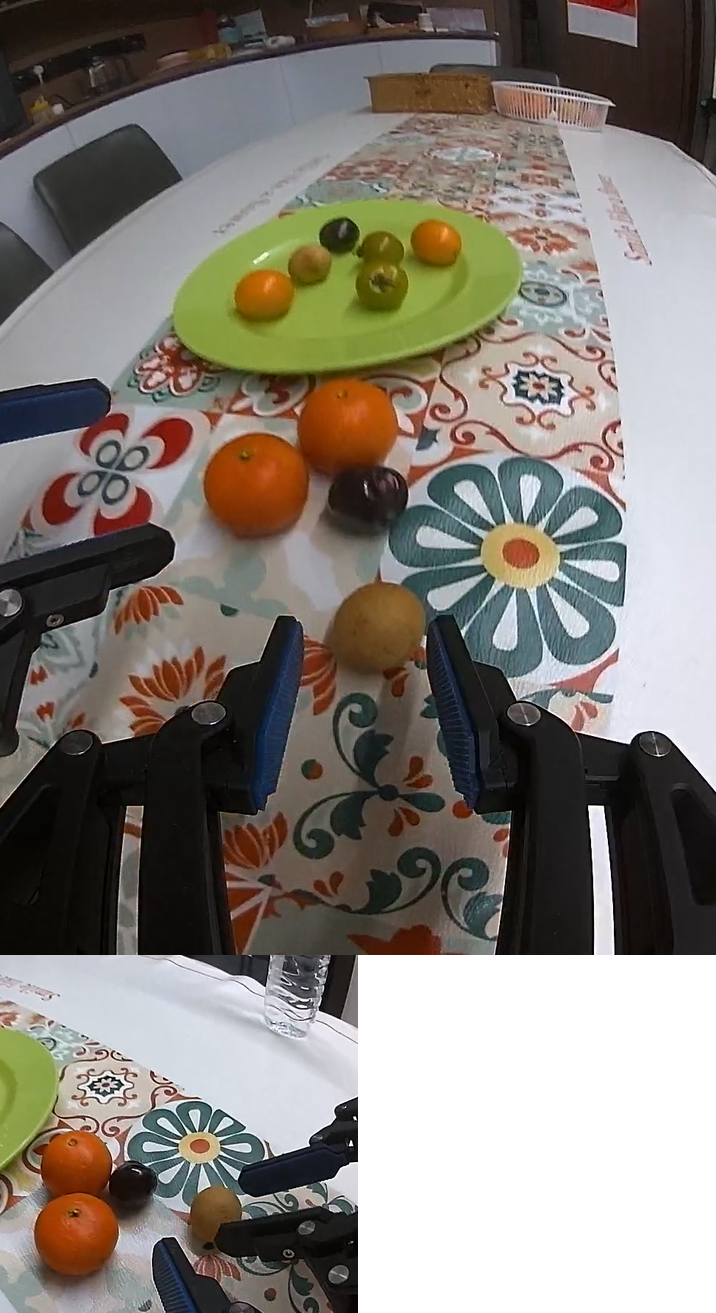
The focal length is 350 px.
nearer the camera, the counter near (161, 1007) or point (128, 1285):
Point (128, 1285).
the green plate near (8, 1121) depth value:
0.209 meters.
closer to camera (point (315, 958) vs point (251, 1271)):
Point (251, 1271).
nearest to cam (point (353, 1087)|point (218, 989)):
Point (353, 1087).
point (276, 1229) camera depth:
0.133 meters.
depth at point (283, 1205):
0.207 meters.
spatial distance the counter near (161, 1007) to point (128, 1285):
0.311 meters.
